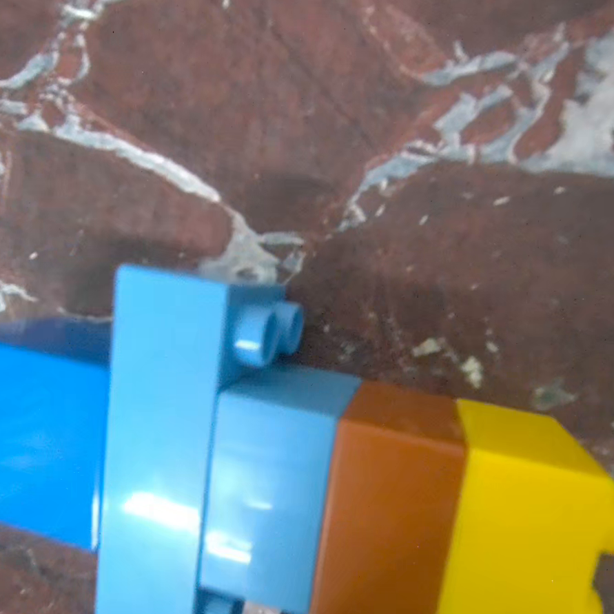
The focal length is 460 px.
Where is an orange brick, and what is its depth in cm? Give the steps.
Position in the image: (401, 451)
Edge pixels: (326, 505), (451, 529)
Apparent size = sqrt((451 - 326)^2 + (529 - 505)^2) = 127 px
Real size: about 1.8 cm
Distance from the camera = focal length * real size / apparent size = 460 * 1.8 / 127 = 6.5 cm
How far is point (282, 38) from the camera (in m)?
0.10
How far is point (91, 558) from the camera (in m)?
0.12
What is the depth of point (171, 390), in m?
0.07
